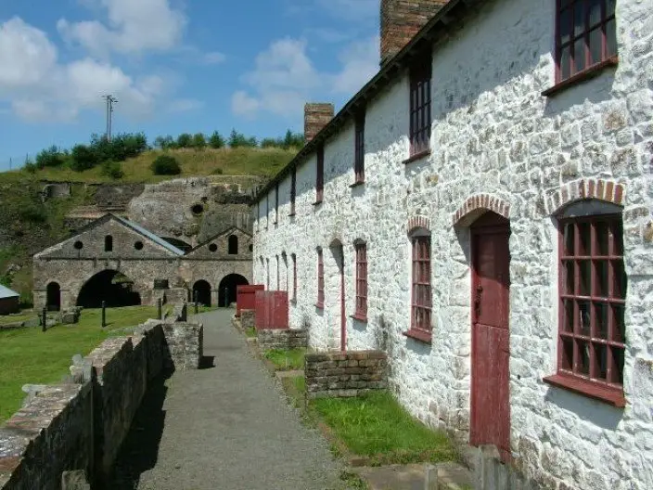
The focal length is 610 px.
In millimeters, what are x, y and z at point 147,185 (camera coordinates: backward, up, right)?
(-57969, 5661, -16895)

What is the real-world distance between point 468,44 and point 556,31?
1899 mm

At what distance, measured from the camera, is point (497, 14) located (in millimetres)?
6906

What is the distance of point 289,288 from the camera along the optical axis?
2070 centimetres

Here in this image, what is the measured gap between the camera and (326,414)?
31.6ft

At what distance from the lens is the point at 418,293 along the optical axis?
9422 millimetres

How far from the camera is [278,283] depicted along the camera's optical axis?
80.1 ft

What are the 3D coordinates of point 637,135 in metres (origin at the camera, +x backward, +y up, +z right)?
(-4.70, 0.84, 2.39)

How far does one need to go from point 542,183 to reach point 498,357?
2365 millimetres

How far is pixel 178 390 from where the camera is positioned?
12438 mm

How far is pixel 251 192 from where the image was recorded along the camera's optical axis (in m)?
54.5

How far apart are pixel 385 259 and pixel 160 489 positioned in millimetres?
5392

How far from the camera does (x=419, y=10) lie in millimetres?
12977

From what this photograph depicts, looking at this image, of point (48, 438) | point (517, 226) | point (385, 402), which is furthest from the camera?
point (385, 402)

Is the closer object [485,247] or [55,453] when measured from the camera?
[55,453]

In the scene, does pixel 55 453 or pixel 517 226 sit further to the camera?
pixel 517 226

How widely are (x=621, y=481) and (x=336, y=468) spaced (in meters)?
3.65

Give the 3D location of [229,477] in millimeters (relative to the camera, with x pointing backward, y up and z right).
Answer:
(-7336, -2782, -1161)

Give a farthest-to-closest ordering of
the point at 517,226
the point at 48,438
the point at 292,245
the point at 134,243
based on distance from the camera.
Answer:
1. the point at 134,243
2. the point at 292,245
3. the point at 517,226
4. the point at 48,438

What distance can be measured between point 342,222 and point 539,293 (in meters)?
7.77

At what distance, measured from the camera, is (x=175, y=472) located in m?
7.48

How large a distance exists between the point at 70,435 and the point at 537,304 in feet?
15.0
